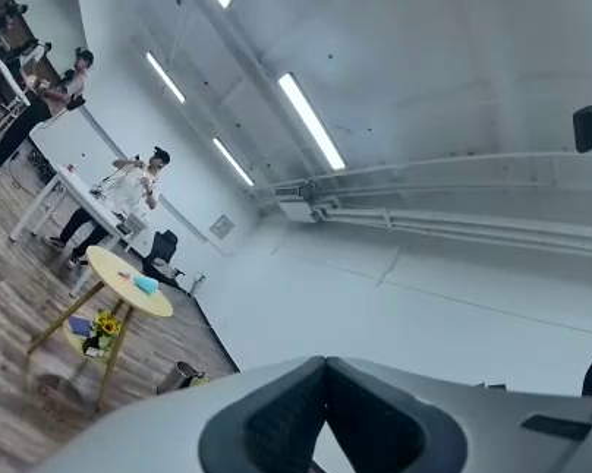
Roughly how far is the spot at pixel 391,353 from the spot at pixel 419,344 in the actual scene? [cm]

37.8 centimetres

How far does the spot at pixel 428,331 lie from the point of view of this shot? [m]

2.341 metres

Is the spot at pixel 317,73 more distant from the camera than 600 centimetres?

no

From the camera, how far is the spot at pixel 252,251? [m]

6.920 metres

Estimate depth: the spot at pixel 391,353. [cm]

245.6 centimetres

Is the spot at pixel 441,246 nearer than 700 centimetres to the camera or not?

yes

